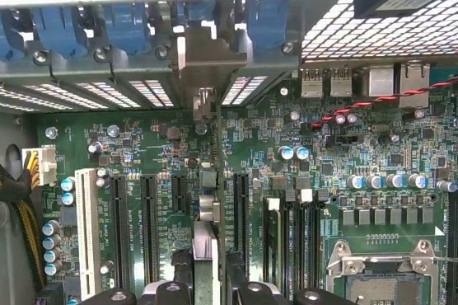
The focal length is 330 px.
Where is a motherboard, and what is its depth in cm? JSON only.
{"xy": [336, 206], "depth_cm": 21.7}
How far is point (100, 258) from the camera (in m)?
0.219
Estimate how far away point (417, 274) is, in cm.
21.5
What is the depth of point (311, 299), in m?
0.101
